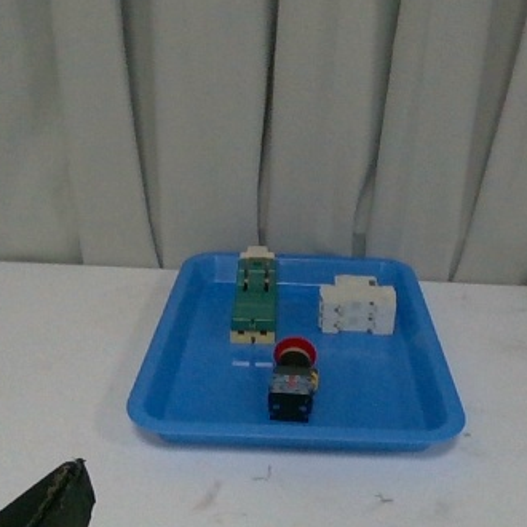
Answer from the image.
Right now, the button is 0.411 m from the gripper tips.
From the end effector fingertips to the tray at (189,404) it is 0.444 m.
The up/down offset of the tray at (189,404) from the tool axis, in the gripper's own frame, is 0.250 m down.
